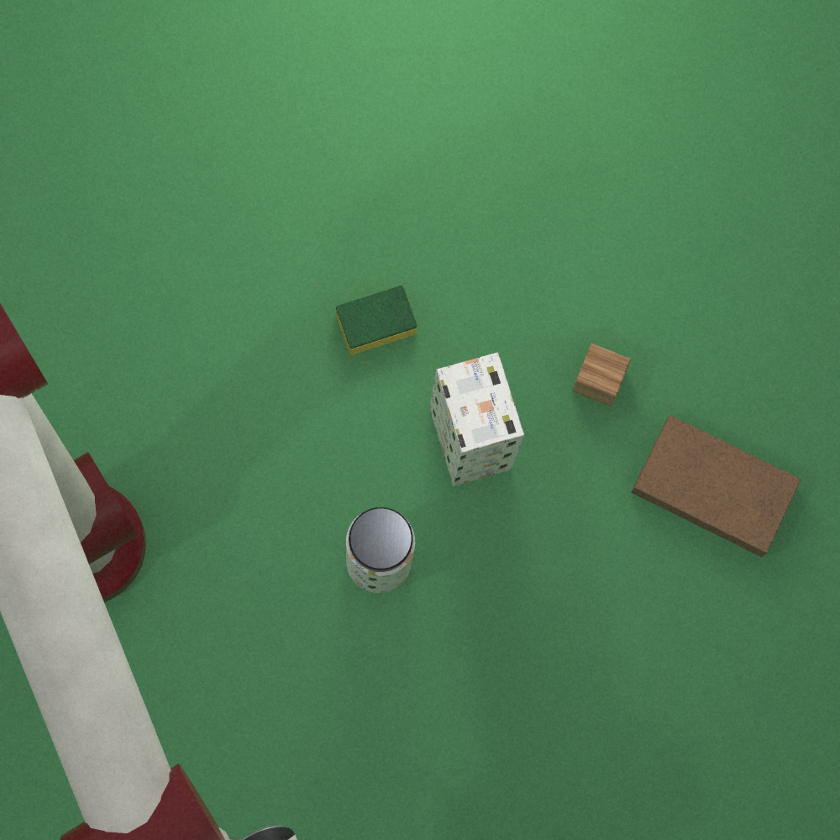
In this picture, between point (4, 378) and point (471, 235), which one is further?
point (471, 235)

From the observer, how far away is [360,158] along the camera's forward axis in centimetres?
235.8

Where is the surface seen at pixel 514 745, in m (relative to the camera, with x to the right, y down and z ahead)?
(0.109, 0.375, 2.192)

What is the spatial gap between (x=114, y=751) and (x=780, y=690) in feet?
3.003

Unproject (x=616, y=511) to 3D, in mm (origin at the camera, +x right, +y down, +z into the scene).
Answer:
(234, 110, 2262)

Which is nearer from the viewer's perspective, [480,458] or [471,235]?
[480,458]

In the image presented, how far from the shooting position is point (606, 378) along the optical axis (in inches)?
88.54

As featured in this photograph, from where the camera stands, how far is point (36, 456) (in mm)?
1614

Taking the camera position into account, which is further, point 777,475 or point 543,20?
point 543,20

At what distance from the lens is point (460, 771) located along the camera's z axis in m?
2.182

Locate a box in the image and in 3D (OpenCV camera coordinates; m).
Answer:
(716,485), at (0.350, 0.078, 2.244)

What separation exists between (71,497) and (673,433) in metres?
0.734

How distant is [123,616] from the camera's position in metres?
2.211

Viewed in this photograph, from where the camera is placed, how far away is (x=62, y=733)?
1.611m

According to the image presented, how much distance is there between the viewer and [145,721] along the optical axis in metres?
1.634

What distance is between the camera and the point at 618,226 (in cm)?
234.9

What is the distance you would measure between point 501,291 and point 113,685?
2.899ft

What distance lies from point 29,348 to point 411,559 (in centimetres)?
54.2

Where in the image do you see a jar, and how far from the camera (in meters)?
[380, 549], 2.089 meters
